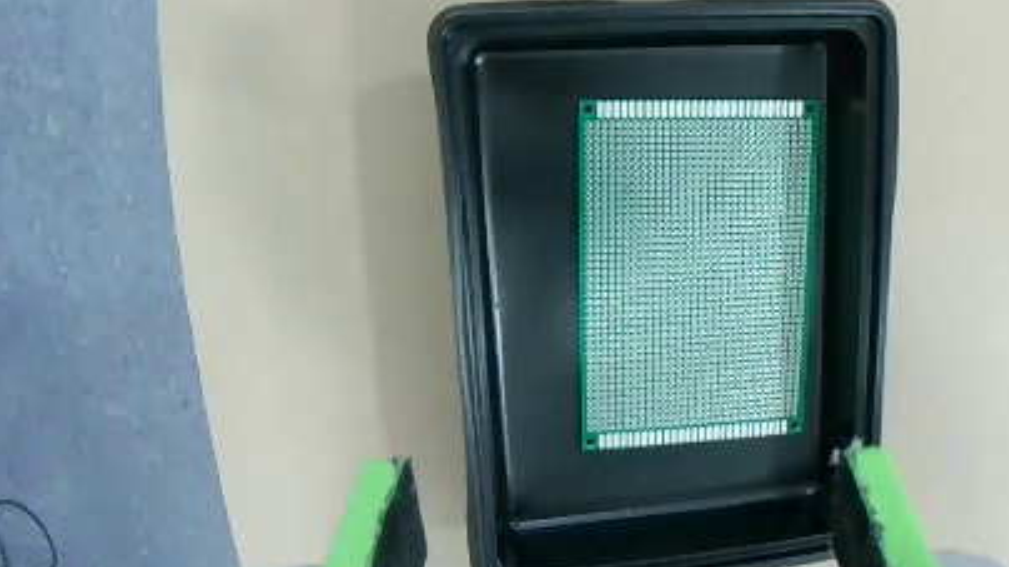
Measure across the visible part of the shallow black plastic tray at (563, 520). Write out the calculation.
True size ≈ 13.4 cm
Edges: (454, 305), (885, 270)
Apparent size = √((885 − 454)² + (305 − 270)²) = 432 px
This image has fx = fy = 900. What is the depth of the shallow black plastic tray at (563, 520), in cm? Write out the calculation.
Depth = focal length × true size / apparent size = 900 × 13.4 / 432 = 27.9 cm
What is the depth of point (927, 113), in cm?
30.3
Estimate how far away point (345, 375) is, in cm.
28.8
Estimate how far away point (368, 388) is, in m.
0.291
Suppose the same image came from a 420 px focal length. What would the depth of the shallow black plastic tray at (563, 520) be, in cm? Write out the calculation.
Depth = focal length × true size / apparent size = 420 × 13.4 / 432 = 13.0 cm
